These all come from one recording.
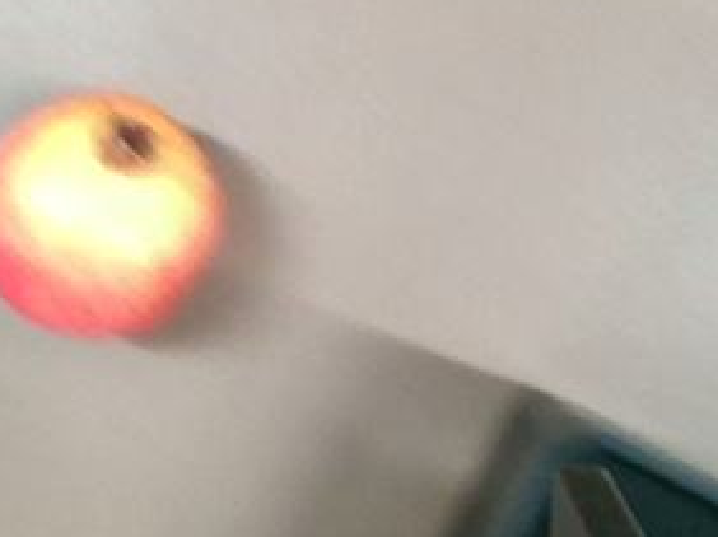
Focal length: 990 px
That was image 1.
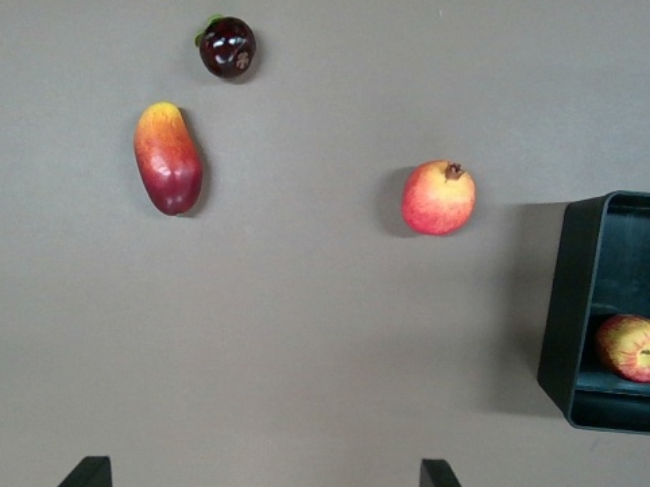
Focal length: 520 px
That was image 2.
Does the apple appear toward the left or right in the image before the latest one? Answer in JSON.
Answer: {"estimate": "left"}
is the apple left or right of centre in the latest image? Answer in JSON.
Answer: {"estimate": "right"}
